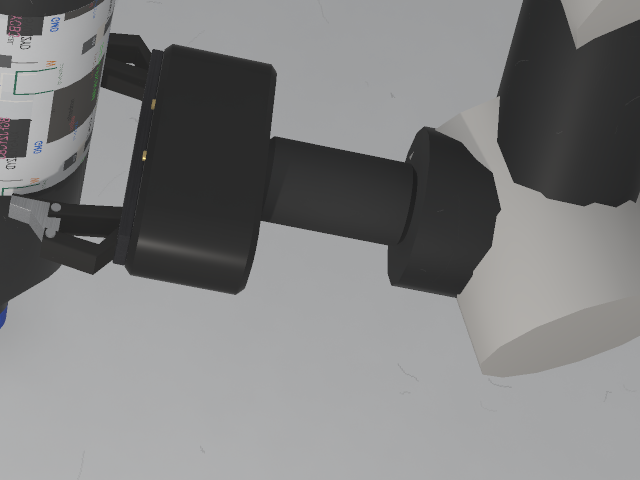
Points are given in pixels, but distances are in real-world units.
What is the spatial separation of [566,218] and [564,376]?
19.1 centimetres

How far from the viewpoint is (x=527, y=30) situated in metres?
0.77

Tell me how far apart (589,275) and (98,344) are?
30.1 centimetres

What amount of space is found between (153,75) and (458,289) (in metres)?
0.18

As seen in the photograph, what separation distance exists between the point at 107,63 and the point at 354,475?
267 millimetres

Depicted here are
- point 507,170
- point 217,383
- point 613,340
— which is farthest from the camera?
point 217,383

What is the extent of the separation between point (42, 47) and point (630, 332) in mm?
331

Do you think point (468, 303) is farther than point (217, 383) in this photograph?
No

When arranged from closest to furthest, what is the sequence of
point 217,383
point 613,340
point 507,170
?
point 507,170 → point 613,340 → point 217,383

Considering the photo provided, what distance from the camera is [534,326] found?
0.76 metres

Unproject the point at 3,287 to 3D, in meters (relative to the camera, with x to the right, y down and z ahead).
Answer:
(-0.157, 0.024, 0.818)

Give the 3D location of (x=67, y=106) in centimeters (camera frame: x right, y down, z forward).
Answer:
(-11.2, -5.9, 73.2)

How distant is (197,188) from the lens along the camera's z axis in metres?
0.76

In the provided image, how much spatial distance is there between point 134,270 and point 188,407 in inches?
6.81

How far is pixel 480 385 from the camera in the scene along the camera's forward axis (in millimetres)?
934

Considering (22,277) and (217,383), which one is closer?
(22,277)

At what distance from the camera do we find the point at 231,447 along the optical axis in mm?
910

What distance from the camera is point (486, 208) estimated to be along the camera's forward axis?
77.9 centimetres

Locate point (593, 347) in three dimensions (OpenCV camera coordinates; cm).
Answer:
(13.9, 5.5, 83.5)

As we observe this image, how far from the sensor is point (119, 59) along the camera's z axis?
0.84 m

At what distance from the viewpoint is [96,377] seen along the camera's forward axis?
91.8 cm

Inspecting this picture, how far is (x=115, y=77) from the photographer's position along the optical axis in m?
0.82

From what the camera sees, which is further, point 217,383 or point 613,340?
point 217,383
